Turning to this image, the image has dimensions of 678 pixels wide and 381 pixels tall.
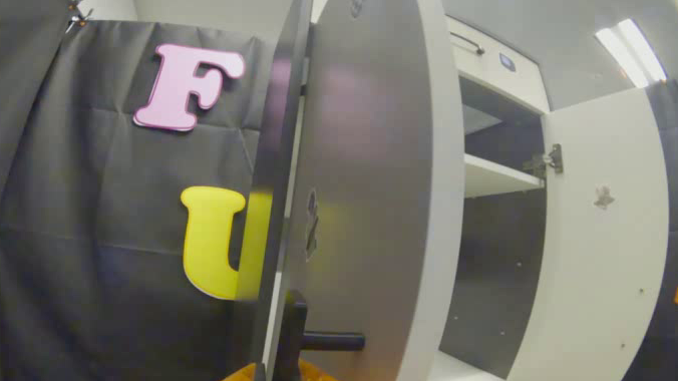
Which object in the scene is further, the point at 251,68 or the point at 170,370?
the point at 251,68

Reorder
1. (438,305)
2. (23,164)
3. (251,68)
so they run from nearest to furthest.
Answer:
1. (438,305)
2. (23,164)
3. (251,68)

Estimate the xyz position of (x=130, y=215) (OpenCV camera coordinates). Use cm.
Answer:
(-46.4, 6.0, 60.9)

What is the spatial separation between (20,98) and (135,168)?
474 millimetres

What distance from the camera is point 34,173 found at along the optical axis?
19.99 inches

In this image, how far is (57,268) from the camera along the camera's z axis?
490 mm

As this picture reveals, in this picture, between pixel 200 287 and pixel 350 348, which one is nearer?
pixel 350 348

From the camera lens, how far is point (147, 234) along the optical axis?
61.6 centimetres

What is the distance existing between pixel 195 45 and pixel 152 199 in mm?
536

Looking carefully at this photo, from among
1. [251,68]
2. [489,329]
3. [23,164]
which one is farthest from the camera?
[251,68]

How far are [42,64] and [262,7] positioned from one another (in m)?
1.139

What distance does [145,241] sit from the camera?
24.00 inches

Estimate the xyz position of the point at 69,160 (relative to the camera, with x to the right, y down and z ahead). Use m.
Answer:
(-0.635, -0.092, 0.565)

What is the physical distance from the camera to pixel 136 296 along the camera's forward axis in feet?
1.866

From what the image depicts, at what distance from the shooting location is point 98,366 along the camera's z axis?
47.8 cm

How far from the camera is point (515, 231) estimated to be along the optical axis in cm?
37.9

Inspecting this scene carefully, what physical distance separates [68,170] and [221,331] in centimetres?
57.5

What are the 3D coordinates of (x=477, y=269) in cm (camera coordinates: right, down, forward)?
(21.0, 12.6, 43.0)

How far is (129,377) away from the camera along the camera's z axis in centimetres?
50.8

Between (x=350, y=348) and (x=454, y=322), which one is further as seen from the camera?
(x=454, y=322)

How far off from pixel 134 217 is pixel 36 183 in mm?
287

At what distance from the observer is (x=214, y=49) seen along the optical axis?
0.799m

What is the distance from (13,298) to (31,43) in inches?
35.44
